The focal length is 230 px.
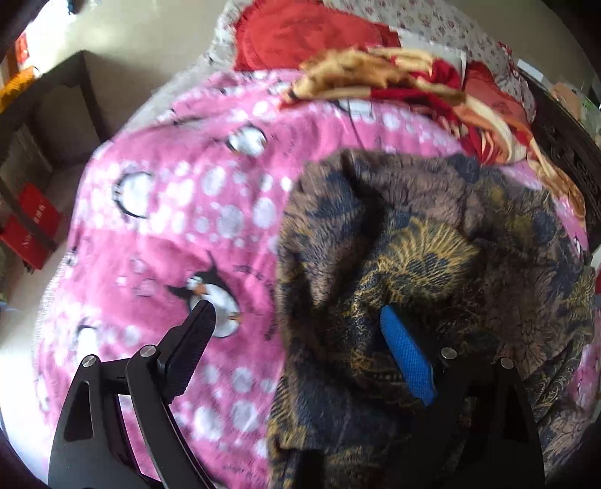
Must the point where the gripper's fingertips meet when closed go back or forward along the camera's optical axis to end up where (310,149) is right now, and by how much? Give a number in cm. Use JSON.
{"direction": "forward", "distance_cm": 4.5}

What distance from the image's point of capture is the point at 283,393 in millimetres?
103

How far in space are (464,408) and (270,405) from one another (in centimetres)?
10.8

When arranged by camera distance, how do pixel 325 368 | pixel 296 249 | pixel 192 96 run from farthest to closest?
pixel 192 96
pixel 296 249
pixel 325 368

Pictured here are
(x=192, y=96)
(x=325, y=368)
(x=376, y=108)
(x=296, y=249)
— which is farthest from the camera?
(x=192, y=96)

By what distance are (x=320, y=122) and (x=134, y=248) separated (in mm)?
192

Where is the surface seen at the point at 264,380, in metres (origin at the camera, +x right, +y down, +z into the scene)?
(-0.020, 0.079, 0.120)

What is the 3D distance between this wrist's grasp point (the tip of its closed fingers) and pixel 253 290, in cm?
3.2

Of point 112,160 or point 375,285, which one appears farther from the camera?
point 112,160

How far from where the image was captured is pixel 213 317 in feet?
0.342

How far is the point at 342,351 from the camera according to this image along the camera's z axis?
113 mm

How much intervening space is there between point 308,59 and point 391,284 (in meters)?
0.527

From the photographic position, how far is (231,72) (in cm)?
39.2

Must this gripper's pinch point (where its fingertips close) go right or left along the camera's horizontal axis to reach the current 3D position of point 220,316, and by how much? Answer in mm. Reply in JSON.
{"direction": "left", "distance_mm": 47}

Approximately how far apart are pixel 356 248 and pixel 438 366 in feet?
0.255

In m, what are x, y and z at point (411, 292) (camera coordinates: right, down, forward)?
(0.065, 0.026, 0.119)

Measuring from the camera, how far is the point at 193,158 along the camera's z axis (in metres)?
0.168

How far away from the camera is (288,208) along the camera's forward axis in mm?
138

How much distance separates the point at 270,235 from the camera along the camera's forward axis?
0.516ft

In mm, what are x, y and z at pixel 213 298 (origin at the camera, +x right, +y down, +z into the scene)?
(-53, 33, 137)

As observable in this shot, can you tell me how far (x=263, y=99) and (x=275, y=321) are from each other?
0.251m

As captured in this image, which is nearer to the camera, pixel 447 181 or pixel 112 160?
pixel 447 181

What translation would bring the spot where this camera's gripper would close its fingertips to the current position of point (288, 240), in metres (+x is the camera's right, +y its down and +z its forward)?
(-0.005, -0.039, 0.005)

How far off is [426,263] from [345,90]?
0.187 meters

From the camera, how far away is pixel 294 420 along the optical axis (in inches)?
3.58

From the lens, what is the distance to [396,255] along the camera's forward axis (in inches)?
4.61
